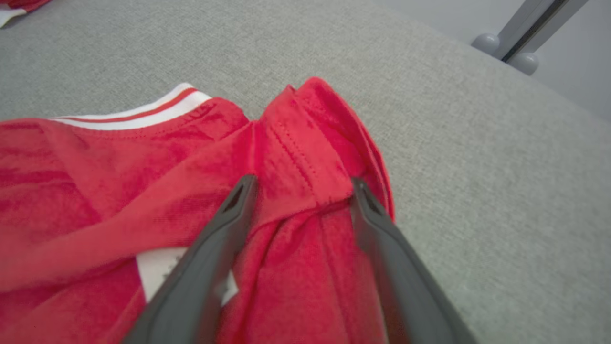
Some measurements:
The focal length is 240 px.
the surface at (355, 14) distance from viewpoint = 19.1 cm
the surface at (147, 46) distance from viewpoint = 15.4 cm
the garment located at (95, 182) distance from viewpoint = 9.9 cm
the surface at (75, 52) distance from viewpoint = 15.1 cm
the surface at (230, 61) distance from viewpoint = 15.0 cm
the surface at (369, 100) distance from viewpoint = 14.3 cm
